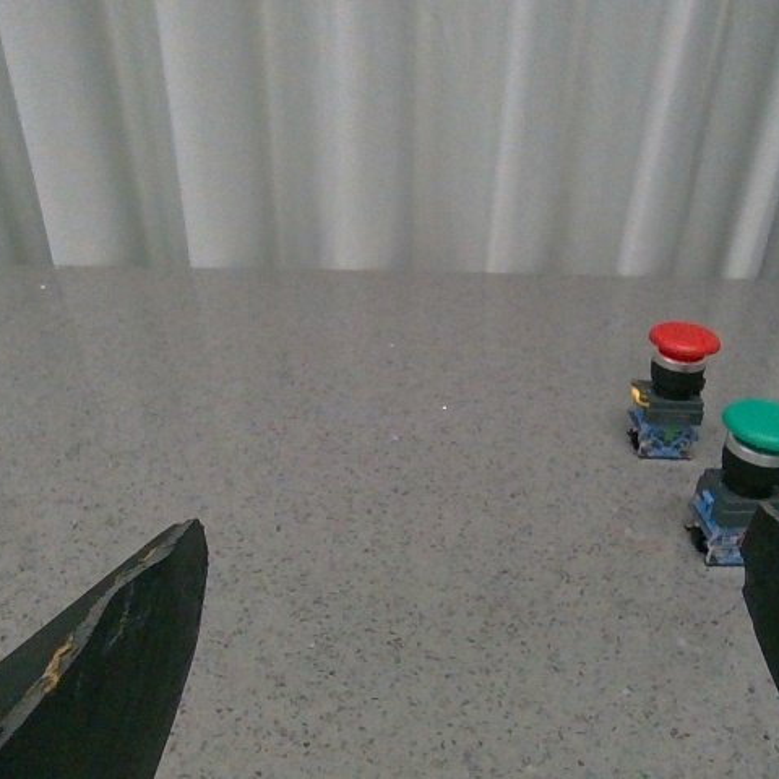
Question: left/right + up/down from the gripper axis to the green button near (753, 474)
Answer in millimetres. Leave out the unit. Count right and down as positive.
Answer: [+146, +101]

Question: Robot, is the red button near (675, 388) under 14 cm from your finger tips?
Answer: No

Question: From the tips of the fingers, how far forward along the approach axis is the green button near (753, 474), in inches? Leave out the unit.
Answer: 6.0

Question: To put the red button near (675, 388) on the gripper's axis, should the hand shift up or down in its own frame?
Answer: down

